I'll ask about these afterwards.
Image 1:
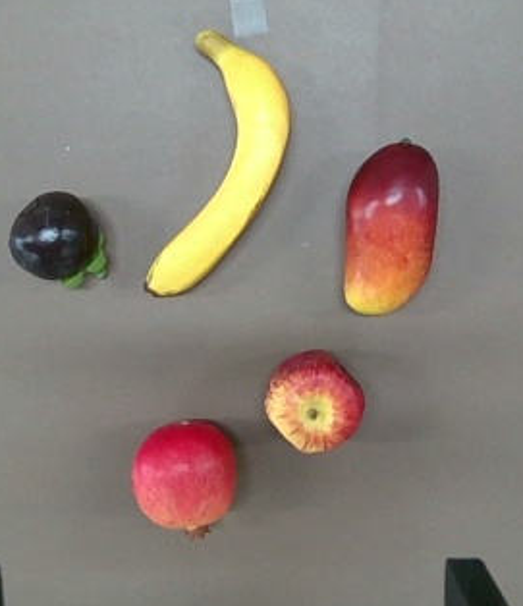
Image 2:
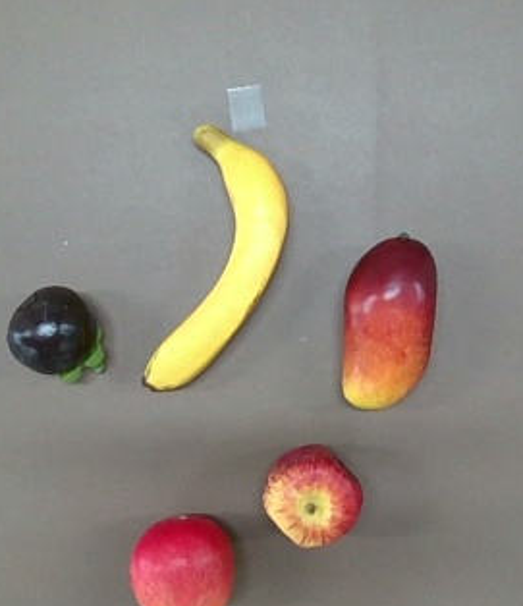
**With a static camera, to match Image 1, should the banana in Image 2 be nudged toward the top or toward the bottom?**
toward the top

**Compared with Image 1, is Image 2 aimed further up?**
yes

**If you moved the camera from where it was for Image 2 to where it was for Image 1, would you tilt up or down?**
down

